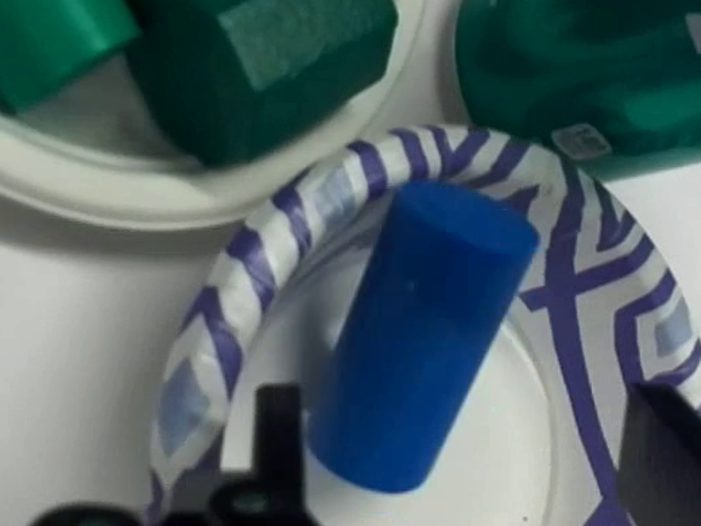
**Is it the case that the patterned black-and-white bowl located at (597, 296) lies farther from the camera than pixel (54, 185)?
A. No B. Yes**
B

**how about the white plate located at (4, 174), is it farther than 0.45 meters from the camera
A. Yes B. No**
B

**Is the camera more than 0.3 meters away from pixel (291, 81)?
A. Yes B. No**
B

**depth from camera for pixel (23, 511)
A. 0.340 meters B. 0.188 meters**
B

